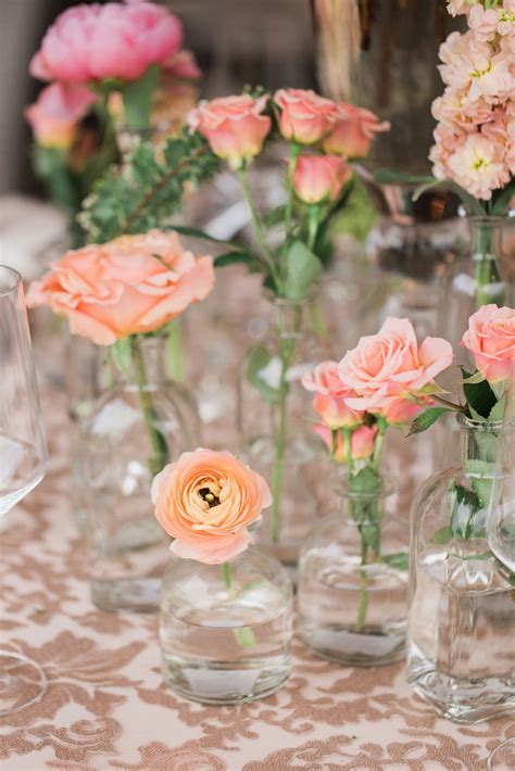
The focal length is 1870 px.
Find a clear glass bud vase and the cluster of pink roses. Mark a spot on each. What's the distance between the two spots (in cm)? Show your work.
Clear glass bud vase: at (129, 476), depth ≈ 108.5 cm
Cluster of pink roses: at (296, 127), depth ≈ 100.4 cm
Gap in the image plane ≈ 21.3 cm
Depth gap = 108.5 − 100.4 = 8.1 cm
Distance = √(gap in the image plane² + depth gap²) = √(21.3² + 8.1²) = 22.8 cm
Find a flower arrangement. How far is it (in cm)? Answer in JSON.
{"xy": [305, 199], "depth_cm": 102.2}
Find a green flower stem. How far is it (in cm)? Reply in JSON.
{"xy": [149, 413], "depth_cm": 105.7}
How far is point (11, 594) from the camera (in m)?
1.059
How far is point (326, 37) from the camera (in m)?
1.105
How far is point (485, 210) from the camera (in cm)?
100.8
